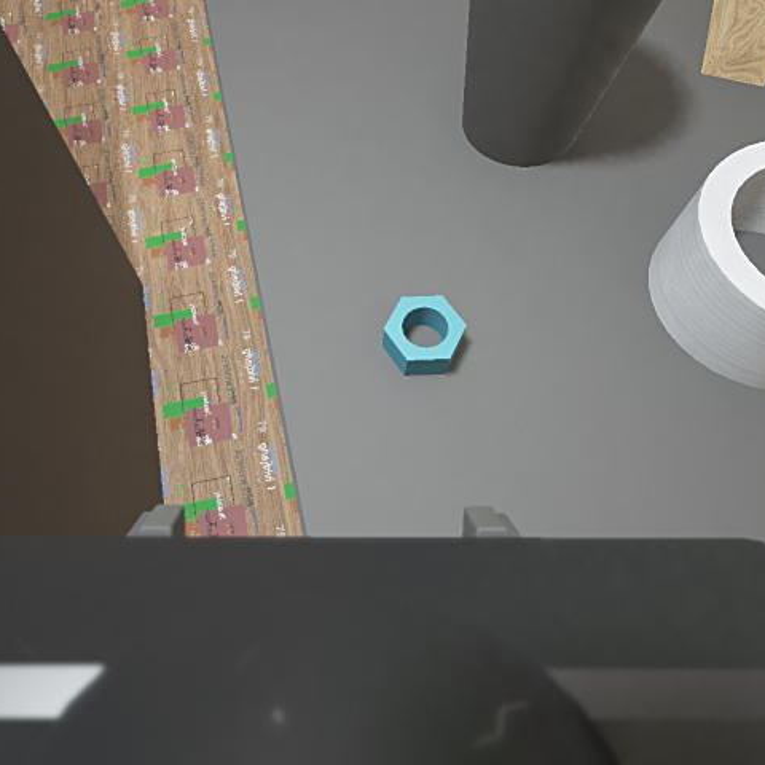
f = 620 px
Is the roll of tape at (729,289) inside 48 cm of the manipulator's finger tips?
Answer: yes
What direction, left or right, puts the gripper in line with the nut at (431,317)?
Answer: To grasp the nut at (431,317), the jaws have to slide right.
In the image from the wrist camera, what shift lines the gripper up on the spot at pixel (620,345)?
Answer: For a straight-on approach to the spot at pixel (620,345), shift the end effector 13.8 cm to the right and 2.9 cm up.
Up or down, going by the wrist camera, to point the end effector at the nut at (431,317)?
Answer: In the camera picture, the vertical way to aim at the nut at (431,317) is up.
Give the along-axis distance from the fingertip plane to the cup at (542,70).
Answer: Only counting the approach direction, the cup at (542,70) is forward of the fingertip plane by 14.4 cm.
